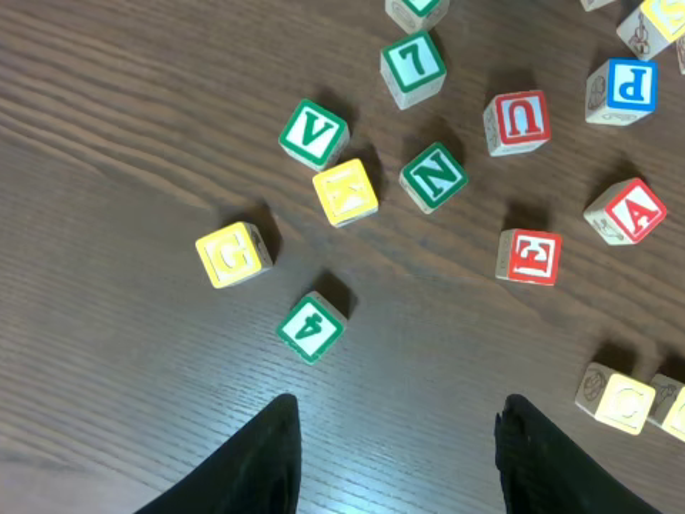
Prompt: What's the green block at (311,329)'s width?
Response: 29 mm

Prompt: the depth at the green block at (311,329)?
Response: 266 mm

